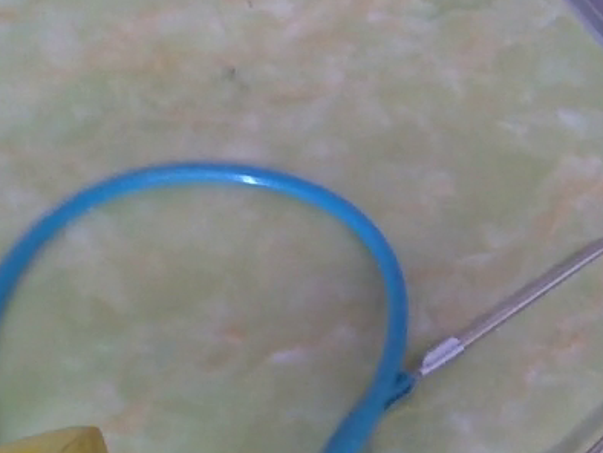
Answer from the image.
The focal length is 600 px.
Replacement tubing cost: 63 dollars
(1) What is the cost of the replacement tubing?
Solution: The replacement tubing costs 63 dollars.
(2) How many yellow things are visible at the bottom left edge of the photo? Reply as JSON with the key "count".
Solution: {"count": 1}
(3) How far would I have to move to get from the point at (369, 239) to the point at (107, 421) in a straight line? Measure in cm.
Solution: The distance is about 11.7 centimetres.
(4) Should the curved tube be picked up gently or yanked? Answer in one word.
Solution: Gently
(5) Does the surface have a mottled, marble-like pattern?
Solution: Yes, the surface has a mottled, marble-like pattern.
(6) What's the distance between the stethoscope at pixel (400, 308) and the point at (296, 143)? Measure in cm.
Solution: Looks like 9.5 centimetres.
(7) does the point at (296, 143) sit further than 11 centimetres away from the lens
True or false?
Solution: true
